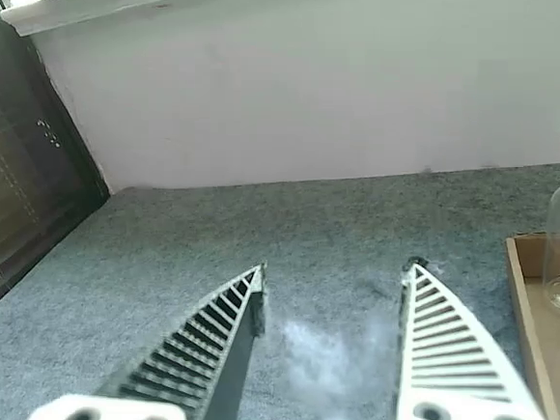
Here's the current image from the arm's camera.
Question: I'd like to know how much farther the surface at (74, 229) is than the pale wall at (305, 78) from where the camera is. (in mm) Roughly is fine. Tell me briefly.
Answer: My estimate is 114 millimeters.

Question: does the surface at (97, 409) exceed 100 millimeters in distance from the camera
Answer: no

Question: How far is the surface at (65, 98) from me, looking through this camera in mm? Roughly is fine. Tell me briefly.
Answer: It's about 572 millimeters away.

Question: How much is the distance from the surface at (298, 199) to the pale wall at (305, 78) in mm? Roughly is fine. Tell me briefly.
Answer: The distance is about 135 millimeters.

